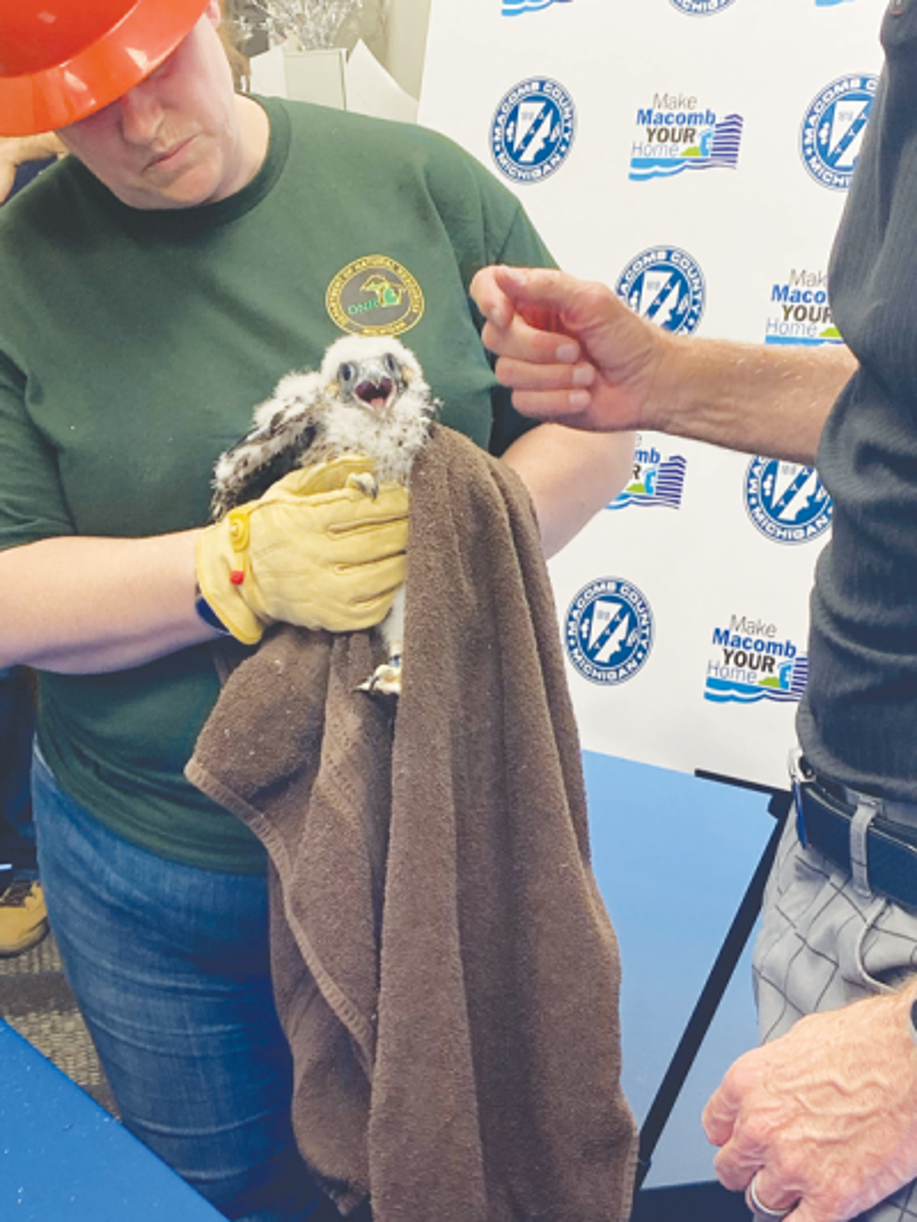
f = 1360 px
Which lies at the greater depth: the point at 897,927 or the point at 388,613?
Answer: the point at 388,613
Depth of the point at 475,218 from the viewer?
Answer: 1189mm
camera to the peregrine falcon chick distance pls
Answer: 1049mm
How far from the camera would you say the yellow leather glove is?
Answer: 1041mm
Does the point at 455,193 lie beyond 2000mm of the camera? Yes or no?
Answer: no
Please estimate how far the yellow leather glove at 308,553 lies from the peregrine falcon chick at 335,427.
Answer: 100mm
